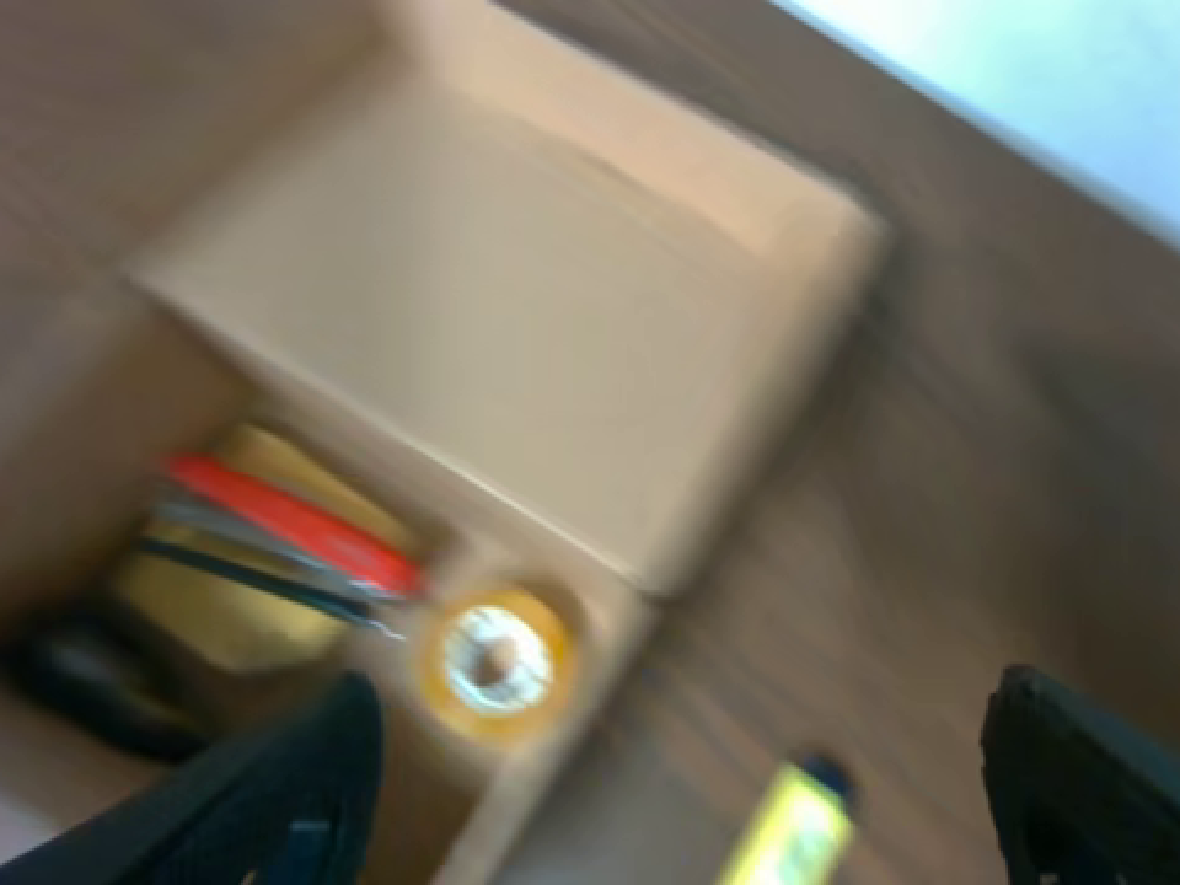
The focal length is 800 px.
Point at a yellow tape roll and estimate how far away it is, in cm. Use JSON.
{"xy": [497, 652], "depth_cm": 30.6}
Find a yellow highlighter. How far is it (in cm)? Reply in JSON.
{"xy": [797, 834], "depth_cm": 29.2}
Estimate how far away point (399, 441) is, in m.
0.240
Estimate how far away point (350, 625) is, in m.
0.315
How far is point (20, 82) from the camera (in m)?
0.387
